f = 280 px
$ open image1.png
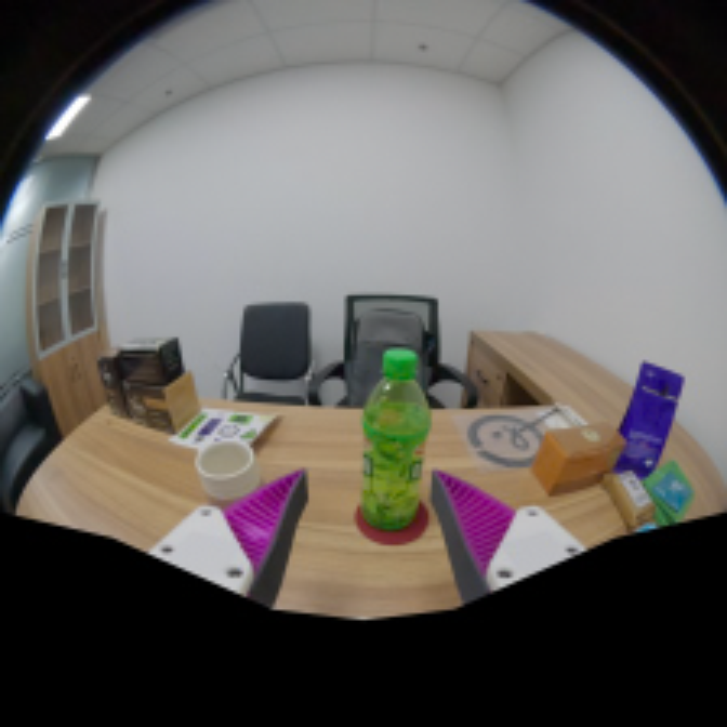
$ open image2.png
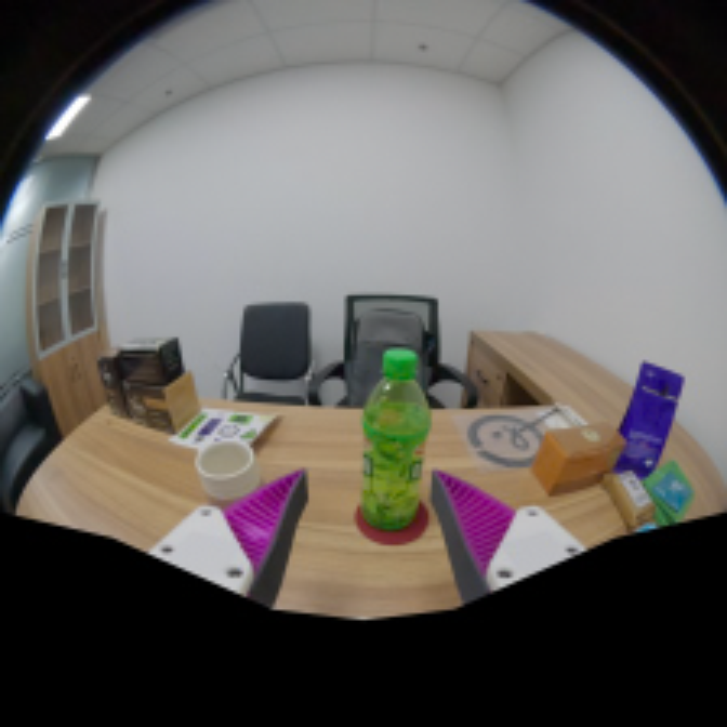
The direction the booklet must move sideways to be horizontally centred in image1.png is right.
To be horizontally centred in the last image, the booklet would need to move right.
